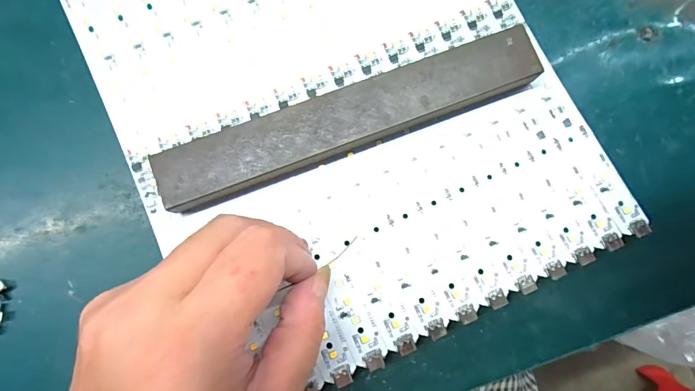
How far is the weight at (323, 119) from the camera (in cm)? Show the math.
Edge pixels: (157, 188), (536, 52)
True size ≈ 21.8 cm
Apparent size = √((536 - 157)² + (188 - 52)²) = 403 px
Focal length ≈ 380 px
Depth = focal length × true size / apparent size = 380 × 21.8 / 403 = 20.6 cm
